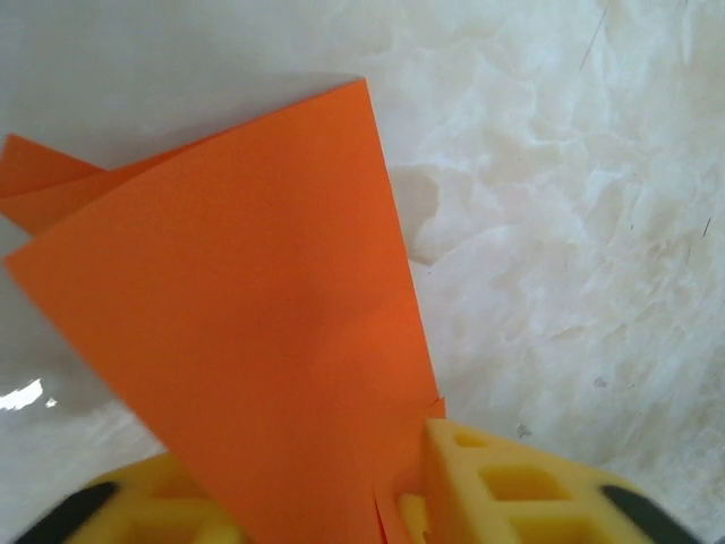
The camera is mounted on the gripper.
1. Estimate how far from the lens the surface at <595, 281> is. Use cm.
19 cm.
2. Checking: how far is the surface at <173, 137> from my camera right now (cm)?
9 cm.
3. what is distance of the surface at <684, 58> to the camera
Use cm.
17 cm.
4. Estimate depth: the surface at <580, 496>. Use cm.
6 cm.
